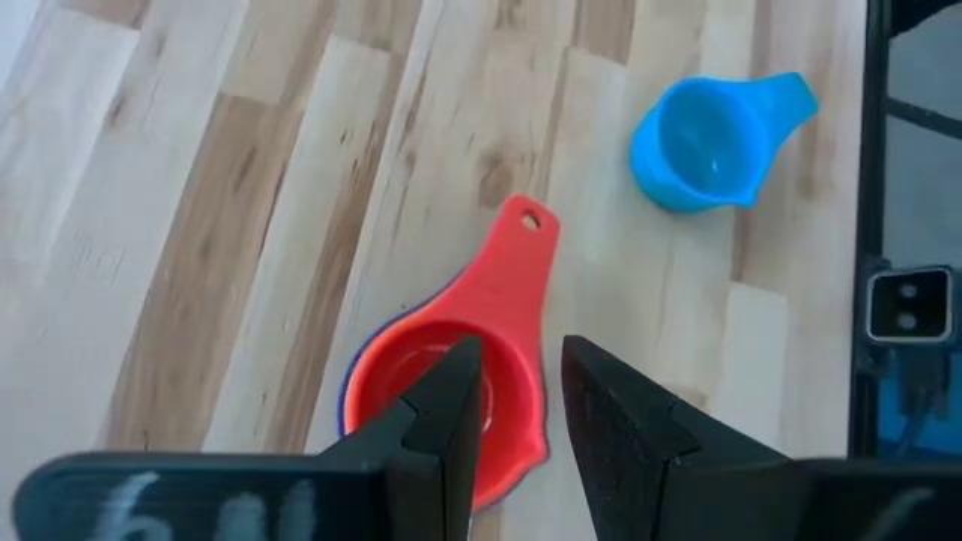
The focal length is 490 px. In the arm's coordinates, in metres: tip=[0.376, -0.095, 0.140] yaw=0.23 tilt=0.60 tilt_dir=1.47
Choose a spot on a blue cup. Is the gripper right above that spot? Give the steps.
Blue cup: pixel (713, 132)
Going straight down, the gripper lands at: (442, 371)
Gap right in the picture ≈ 0.158 m
Gap up in the picture ≈ 0.139 m
Picture right, in the arm's axes = (cos(yaw), sin(yaw)) = (cos(0.23), sin(0.23)) = (0.974, 0.228)
Picture up, in the arm's axes = (-sin(yaw), cos(yaw)) = (-0.228, 0.974)
Move = gap right × picture right + gap up × picture up = 0.158 × (0.974, 0.228) + 0.139 × (-0.228, 0.974) = (0.122, 0.171) m
Target = tip + move = (0.376, -0.095) + (0.122, 0.171) = (0.498, 0.076) m
Distance to move = √(0.122² + 0.171²) = 0.210 m
Lined up (within 0.02 m)? 0.210 ≥ 0.02, so no
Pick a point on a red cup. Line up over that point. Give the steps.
Red cup: pixel (486, 307)
Going straight down, the gripper lands at: (442, 371)
Gap right in the picture ≈ 0.010 m
Gap up in the picture ≈ 0.024 m
Picture right, in the arm's axes = (cos(yaw), sin(yaw)) = (cos(0.23), sin(0.23)) = (0.974, 0.228)
Picture up, in the arm's axes = (-sin(yaw), cos(yaw)) = (-0.228, 0.974)
Move = gap right × picture right + gap up × picture up = 0.010 × (0.974, 0.228) + 0.024 × (-0.228, 0.974) = (0.004, 0.026) m
Target = tip + move = (0.376, -0.095) + (0.004, 0.026) = (0.380, -0.069) m
Distance to move = √(0.004² + 0.026²) = 0.026 m
Lined up already (within 0.02 m)? 0.026 ≥ 0.02, so no
